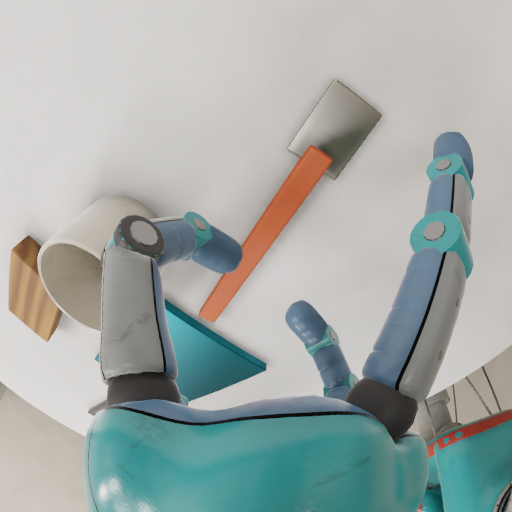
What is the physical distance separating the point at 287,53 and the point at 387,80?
0.196 ft

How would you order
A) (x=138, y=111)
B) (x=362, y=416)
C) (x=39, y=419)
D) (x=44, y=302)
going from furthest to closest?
(x=39, y=419) > (x=44, y=302) > (x=138, y=111) > (x=362, y=416)

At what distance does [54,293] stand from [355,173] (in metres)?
0.214

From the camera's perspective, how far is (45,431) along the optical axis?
5.730ft

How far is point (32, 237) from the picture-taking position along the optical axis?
0.184 metres

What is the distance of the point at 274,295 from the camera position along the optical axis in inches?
7.99

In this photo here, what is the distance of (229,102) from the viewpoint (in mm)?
127

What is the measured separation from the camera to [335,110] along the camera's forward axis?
0.401 feet

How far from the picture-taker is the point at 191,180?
154 millimetres

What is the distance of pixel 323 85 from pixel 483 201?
0.504 feet

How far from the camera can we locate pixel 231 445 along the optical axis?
0.087 feet

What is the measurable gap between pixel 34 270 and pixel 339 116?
0.266 metres

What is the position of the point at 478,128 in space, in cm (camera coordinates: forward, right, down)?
(11.5, 15.5, -8.9)

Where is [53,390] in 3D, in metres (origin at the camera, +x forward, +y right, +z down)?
(0.428, -0.493, 0.327)

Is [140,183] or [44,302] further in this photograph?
[44,302]

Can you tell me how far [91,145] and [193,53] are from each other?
0.299 feet

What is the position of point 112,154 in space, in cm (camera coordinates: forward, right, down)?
(14.4, -9.6, -6.8)

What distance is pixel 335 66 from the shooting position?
0.111 m

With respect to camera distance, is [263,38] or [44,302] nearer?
[263,38]

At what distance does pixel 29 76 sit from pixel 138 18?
0.330ft

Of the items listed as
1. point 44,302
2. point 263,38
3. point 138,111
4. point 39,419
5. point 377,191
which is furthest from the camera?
point 39,419

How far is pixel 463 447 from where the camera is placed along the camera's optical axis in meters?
0.259

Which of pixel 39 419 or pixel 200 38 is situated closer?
pixel 200 38
